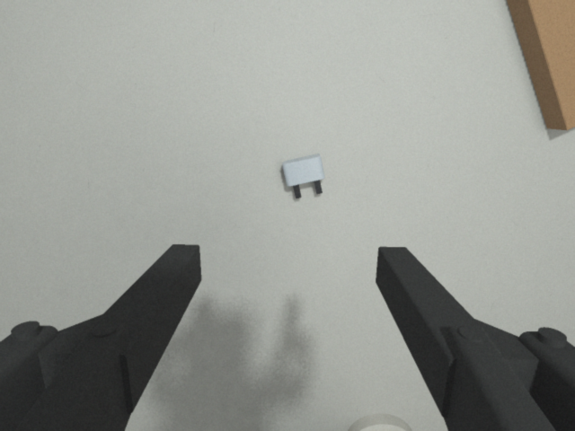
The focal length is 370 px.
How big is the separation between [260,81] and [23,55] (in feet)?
0.775

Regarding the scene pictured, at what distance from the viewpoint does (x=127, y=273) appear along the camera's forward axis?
16.83 inches

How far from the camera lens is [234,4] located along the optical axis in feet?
1.127

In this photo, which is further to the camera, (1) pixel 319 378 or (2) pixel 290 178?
(1) pixel 319 378

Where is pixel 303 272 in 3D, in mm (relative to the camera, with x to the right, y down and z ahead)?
(18, 65, 419)

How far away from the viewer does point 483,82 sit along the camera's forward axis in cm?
35.5

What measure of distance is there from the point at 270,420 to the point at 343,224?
11.18 inches

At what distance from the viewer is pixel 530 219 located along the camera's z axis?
15.42 inches

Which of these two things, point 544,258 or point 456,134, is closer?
point 456,134

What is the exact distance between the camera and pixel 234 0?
0.343 m

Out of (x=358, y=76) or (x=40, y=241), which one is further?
(x=40, y=241)

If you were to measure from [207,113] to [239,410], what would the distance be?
37.4 centimetres

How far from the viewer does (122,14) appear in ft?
1.148

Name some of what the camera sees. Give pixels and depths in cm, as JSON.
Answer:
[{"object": "plug", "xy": [304, 172], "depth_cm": 36.1}]

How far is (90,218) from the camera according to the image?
0.410 meters

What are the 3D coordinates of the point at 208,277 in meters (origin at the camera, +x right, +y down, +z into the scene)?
(-0.091, 0.071, 0.425)

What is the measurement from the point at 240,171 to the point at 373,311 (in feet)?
0.728

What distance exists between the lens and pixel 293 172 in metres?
0.361
